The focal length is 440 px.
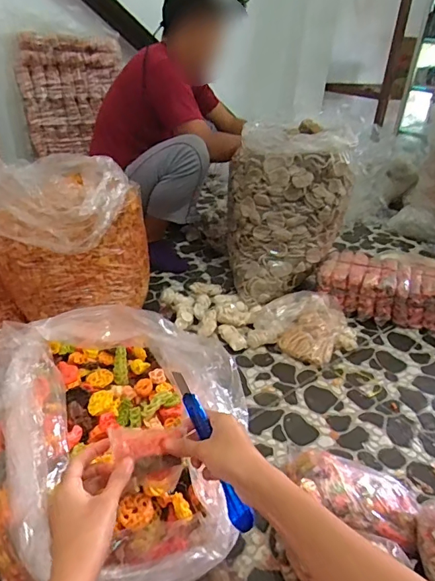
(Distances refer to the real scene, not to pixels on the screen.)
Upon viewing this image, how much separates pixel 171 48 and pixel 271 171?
523 mm

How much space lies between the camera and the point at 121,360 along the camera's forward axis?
666mm

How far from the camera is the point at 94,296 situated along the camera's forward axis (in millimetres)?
1061

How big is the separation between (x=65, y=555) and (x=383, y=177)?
2.039 meters

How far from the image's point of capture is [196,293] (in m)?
1.388

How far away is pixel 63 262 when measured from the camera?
1.004m

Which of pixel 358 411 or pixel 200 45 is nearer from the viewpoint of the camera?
pixel 358 411

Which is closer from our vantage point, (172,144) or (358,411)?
(358,411)

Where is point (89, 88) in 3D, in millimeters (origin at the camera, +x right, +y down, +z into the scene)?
(-504, -795, 1725)

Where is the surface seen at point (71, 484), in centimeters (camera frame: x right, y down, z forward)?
(-13.2, 17.4, 39.5)

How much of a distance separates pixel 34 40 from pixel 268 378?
142.6 centimetres

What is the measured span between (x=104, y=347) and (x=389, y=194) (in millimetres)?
1727

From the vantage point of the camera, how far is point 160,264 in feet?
5.258

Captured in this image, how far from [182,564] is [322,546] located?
0.195 metres

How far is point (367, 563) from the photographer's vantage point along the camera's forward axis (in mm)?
307

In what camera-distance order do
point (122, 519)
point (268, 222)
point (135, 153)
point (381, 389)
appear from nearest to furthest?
point (122, 519) < point (381, 389) < point (268, 222) < point (135, 153)

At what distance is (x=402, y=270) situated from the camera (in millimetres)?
1345

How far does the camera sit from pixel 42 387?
0.609m

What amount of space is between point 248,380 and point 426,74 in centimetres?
158.7

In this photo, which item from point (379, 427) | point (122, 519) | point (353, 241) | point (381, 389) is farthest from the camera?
point (353, 241)

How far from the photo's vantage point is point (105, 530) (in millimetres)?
361

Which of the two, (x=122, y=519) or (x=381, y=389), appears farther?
(x=381, y=389)

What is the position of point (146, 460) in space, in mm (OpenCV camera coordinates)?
(-70, 168, 434)
